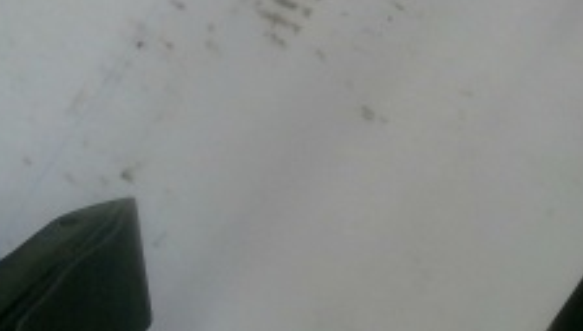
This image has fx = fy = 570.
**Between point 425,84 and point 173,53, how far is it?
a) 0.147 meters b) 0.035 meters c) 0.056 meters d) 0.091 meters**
a)

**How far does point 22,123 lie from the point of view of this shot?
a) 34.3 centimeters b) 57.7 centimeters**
a)

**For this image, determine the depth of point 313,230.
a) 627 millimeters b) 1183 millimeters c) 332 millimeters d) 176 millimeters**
c)

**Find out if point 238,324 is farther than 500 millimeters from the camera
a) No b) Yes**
a)

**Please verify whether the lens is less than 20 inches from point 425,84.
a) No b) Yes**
b)

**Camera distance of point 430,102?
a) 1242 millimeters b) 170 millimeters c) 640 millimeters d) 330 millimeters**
d)

